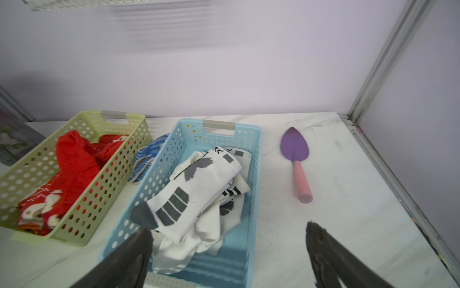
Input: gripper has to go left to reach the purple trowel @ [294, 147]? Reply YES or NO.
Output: NO
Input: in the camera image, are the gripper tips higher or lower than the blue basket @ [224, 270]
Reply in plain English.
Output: The gripper tips are higher in the camera image.
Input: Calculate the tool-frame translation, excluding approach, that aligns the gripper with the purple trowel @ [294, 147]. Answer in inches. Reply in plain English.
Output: The alignment correction needed for the purple trowel @ [294, 147] in the tool frame is 7.0 inches to the right and 4.7 inches down.
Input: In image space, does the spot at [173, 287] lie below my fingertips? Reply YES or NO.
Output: YES.
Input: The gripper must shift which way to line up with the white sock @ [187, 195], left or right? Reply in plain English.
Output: Easy: left.
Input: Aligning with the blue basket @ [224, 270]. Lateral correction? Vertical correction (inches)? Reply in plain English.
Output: Shift 0.2 inches to the left and 8.2 inches down.
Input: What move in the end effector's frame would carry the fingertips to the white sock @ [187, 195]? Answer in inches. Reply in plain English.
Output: The TCP reaches the white sock @ [187, 195] after a tool-frame translation of 2.8 inches to the left, 4.6 inches down and 5.8 inches forward.
